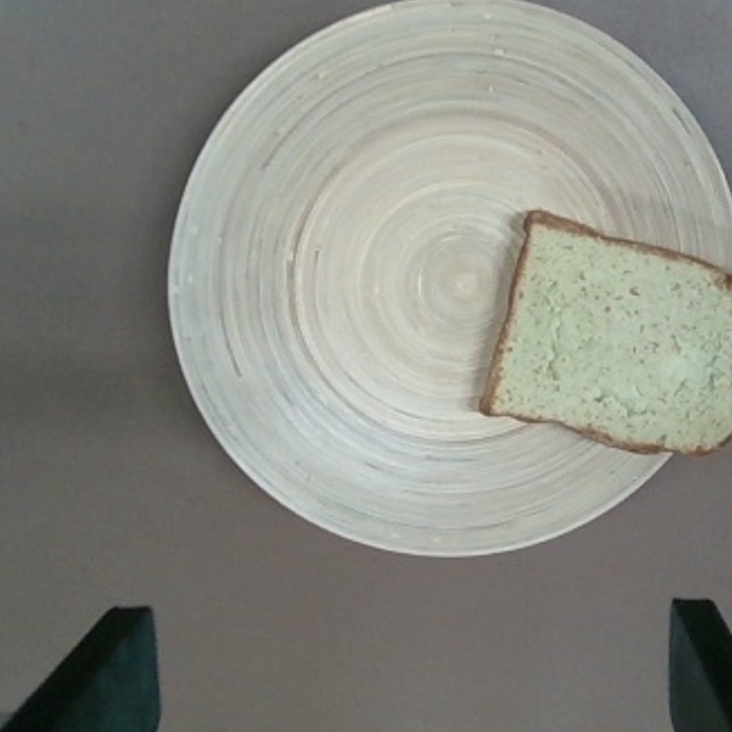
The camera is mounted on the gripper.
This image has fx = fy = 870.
Should a stitched panorama frame go on the right or left edge to reveal more space on the bread at <632, 343>'s side of the gripper?
(1) right
(2) left
=> (1) right
To push the bread at <632, 343> off the nearer of the photo's left and right edges, which side of it do I poke, right or left?
(1) right
(2) left
=> (2) left
